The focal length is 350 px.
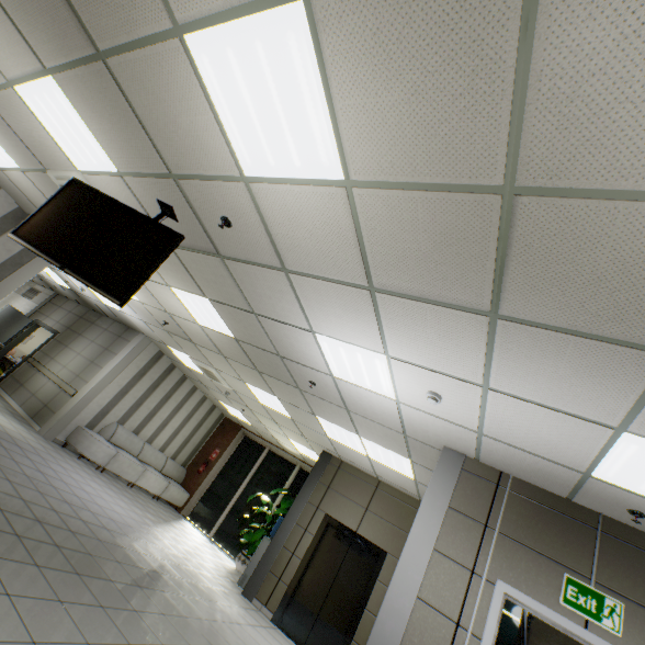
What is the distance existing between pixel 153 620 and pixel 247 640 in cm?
204

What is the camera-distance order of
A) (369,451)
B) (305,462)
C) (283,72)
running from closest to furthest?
(283,72)
(369,451)
(305,462)

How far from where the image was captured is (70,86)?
3208 mm

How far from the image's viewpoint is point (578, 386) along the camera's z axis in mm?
2643

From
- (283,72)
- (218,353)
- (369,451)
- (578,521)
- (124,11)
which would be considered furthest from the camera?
(218,353)

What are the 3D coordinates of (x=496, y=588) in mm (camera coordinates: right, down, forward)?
(1811, 2758, 3702)

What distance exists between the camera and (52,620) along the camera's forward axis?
2.75m

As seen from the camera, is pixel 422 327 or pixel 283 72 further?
pixel 422 327

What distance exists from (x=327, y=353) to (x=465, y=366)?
1.84m

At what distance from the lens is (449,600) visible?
375 centimetres

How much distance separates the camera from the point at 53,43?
2895 millimetres

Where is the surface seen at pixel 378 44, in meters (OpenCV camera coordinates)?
(0.27, -1.34, 1.66)

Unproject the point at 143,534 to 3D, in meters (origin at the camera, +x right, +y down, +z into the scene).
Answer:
(-3.27, 3.87, 6.53)

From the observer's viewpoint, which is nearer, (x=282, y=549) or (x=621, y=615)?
(x=621, y=615)

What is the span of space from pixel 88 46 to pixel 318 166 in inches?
83.7

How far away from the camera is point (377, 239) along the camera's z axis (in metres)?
2.61

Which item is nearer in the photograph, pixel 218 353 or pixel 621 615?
pixel 621 615

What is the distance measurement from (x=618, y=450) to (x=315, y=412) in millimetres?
4746

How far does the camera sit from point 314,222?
2.84 m

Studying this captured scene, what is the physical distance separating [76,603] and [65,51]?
4.74 metres

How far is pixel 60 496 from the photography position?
5480 millimetres

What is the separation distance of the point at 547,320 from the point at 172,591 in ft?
18.9

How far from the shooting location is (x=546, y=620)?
11.6ft
